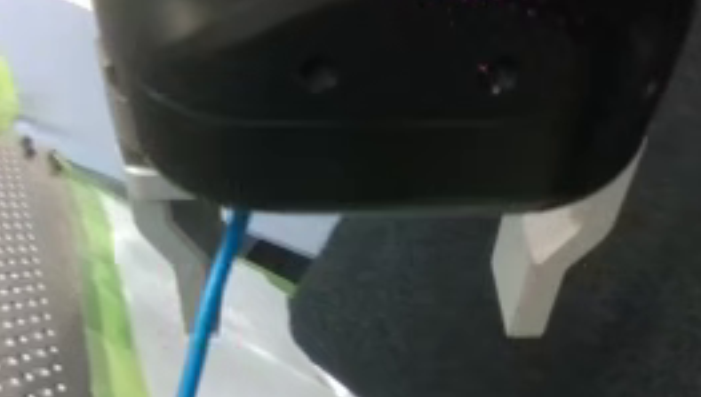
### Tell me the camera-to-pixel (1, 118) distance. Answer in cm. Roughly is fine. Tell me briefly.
83 cm from the camera.

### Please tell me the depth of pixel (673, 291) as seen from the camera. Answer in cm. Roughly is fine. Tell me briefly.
It's about 72 cm away.

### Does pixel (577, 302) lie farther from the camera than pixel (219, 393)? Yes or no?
yes

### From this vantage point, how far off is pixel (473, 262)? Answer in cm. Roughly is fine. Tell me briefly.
I'd say 82 cm.

